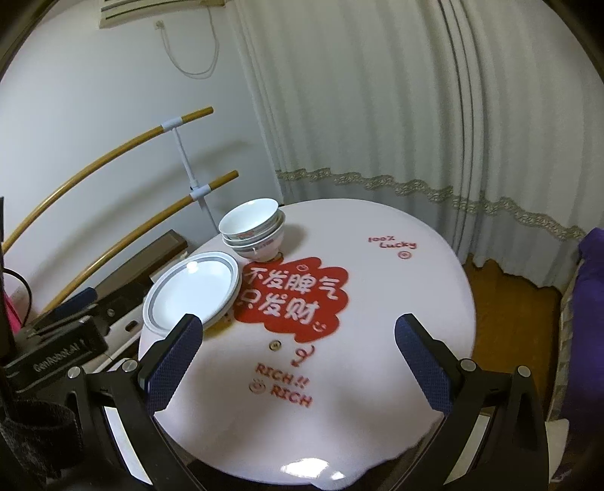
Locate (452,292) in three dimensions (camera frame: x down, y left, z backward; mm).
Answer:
(63, -228, -280)

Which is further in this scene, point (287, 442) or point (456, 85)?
point (456, 85)

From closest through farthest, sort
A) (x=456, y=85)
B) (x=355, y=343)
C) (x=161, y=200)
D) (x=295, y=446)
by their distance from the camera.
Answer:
(x=295, y=446)
(x=355, y=343)
(x=456, y=85)
(x=161, y=200)

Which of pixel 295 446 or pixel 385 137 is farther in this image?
pixel 385 137

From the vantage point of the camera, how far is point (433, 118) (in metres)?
0.786

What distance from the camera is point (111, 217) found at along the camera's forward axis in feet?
3.760

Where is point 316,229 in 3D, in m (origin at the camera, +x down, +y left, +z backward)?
(-0.043, -0.044, -0.501)

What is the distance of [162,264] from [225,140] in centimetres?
104.3

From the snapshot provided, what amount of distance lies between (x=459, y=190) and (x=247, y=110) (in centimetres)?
162.1

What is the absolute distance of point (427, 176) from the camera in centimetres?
102.1

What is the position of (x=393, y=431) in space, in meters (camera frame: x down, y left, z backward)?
(0.182, -0.097, -0.164)

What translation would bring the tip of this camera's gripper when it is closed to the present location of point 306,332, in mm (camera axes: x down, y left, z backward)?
(76, -12, -169)

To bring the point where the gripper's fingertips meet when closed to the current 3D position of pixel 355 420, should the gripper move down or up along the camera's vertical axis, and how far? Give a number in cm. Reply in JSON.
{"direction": "down", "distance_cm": 14.0}

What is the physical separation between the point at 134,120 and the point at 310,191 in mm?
1394

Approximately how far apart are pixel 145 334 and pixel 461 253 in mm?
1376

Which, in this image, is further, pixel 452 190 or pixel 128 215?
pixel 128 215

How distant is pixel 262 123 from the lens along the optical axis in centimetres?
165.3

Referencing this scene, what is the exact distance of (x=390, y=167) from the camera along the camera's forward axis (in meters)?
1.150

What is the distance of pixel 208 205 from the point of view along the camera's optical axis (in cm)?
170.6

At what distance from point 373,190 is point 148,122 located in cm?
154.4

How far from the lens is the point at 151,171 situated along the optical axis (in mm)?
1267

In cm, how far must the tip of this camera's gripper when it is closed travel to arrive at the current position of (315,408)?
15.9

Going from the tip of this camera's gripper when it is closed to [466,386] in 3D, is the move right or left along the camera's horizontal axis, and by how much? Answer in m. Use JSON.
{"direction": "right", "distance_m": 0.055}

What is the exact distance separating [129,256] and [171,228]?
378mm

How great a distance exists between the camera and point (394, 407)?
186mm

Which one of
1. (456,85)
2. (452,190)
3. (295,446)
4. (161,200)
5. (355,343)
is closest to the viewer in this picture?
(295,446)

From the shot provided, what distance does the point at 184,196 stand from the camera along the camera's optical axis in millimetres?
1494
